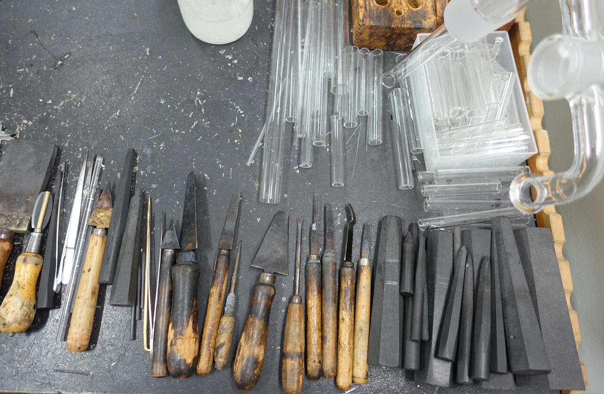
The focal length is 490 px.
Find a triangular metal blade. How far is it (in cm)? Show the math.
Position in the image: (275, 246)
Endpoints: (269, 273), (282, 210)
Apparent size = √((282 − 269)² + (273 − 210)²) = 64 px
Physical size ≈ 7.8 cm
Distance = focal length × physical size ÷ apparent size = 490 × 7.8 ÷ 64 = 59.7 cm
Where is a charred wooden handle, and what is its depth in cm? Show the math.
Position in the image: (163, 314)
Endpoints: (157, 377), (168, 249)
Apparent size = √((168 − 157)² + (377 − 249)²) = 128 px
Physical size ≈ 14.4 cm
Distance = focal length × physical size ÷ apparent size = 490 × 14.4 ÷ 128 = 55.1 cm
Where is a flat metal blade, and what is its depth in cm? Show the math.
Position in the image: (189, 217)
Endpoints: (188, 251), (192, 170)
Apparent size = √((192 − 188)² + (251 − 170)²) = 81 px
Physical size ≈ 9.8 cm
Distance = focal length × physical size ÷ apparent size = 490 × 9.8 ÷ 81 = 59.3 cm
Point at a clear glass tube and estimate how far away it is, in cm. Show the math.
Position in the image: (468, 217)
Endpoints: (417, 225), (528, 214)
Apparent size = √((528 − 417)² + (225 − 214)²) = 112 px
Physical size ≈ 14.3 cm
Distance = focal length × physical size ÷ apparent size = 490 × 14.3 ÷ 112 = 62.6 cm
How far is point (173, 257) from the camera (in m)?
0.58
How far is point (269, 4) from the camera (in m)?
0.77
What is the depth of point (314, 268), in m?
0.59
